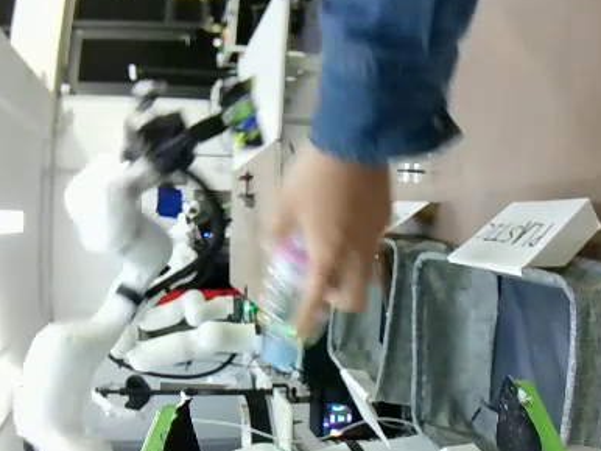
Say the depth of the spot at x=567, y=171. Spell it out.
Fifty-two centimetres.
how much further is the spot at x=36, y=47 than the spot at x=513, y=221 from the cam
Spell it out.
Four hundred sixty-five centimetres.
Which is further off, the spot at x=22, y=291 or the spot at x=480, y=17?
The spot at x=22, y=291.
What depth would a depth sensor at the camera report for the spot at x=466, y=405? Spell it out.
Sixty-five centimetres.
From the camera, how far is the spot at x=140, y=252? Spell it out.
Ninety-one centimetres.
